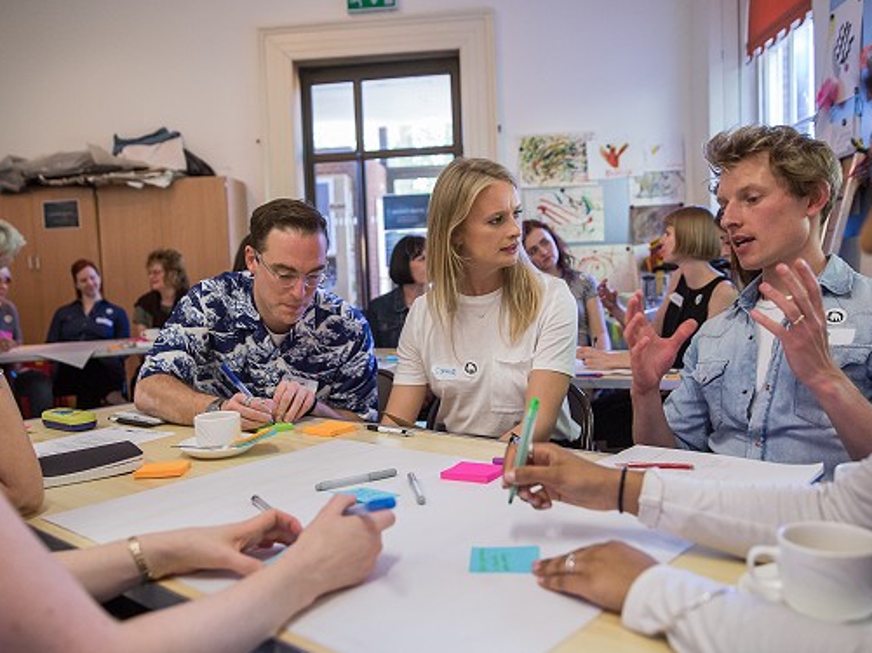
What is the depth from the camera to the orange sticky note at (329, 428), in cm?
186.9
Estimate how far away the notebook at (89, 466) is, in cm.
156.6
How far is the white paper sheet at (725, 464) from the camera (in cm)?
138.6
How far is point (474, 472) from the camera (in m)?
1.41
